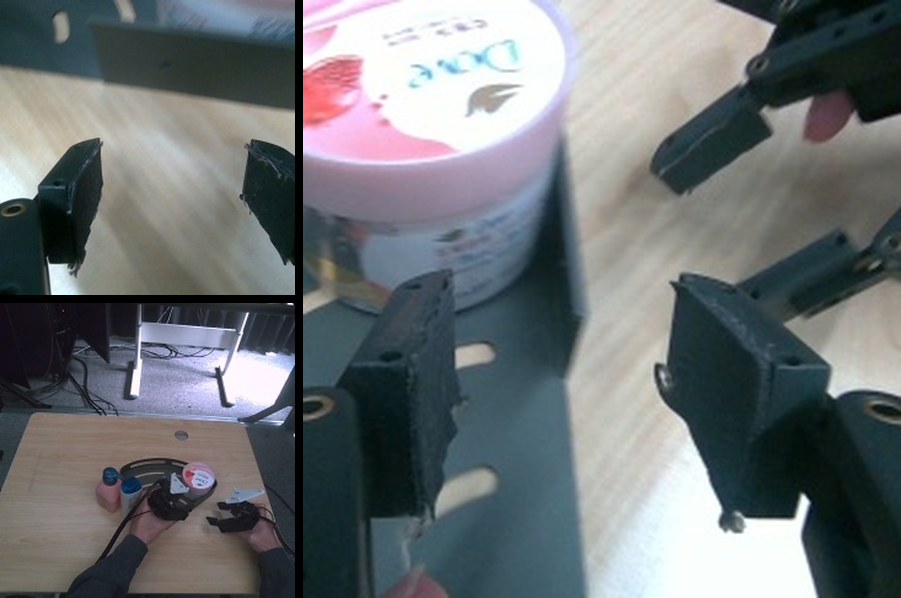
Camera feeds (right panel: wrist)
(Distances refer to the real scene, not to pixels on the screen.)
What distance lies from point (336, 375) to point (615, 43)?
0.219 m

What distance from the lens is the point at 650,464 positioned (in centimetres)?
16.6

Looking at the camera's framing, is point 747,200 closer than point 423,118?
No

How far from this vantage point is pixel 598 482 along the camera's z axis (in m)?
0.160

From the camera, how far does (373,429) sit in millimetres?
72

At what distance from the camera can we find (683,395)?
0.100 metres

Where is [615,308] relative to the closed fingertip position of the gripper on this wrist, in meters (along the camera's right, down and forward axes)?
(0.013, -0.004, 0.081)

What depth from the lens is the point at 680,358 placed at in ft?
0.330

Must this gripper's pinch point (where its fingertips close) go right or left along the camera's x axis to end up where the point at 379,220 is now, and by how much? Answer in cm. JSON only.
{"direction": "left", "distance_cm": 4.7}

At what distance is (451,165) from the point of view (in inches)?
4.85

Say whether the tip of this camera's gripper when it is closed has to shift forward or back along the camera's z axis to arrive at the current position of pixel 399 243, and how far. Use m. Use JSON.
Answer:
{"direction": "forward", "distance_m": 0.025}

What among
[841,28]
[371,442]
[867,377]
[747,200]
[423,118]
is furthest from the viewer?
[747,200]

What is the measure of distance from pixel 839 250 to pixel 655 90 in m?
0.144

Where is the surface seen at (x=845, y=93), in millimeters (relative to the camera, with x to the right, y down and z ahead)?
(81, -70, 198)

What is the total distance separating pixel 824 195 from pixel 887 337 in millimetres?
69

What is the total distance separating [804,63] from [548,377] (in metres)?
0.126

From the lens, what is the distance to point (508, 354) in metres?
0.173

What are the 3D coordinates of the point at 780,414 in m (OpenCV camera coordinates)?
(0.024, 0.016, 0.078)

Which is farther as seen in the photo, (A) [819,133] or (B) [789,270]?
(A) [819,133]

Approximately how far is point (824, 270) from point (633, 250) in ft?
0.231

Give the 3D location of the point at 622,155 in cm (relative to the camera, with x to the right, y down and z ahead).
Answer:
(0.8, -6.2, 23.8)

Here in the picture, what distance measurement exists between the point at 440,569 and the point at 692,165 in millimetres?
157

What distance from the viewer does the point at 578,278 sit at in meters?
0.150

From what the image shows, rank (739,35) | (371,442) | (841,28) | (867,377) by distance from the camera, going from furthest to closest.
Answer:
(739,35), (867,377), (841,28), (371,442)

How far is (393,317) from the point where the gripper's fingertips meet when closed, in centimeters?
3.9

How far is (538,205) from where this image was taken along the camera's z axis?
166 mm
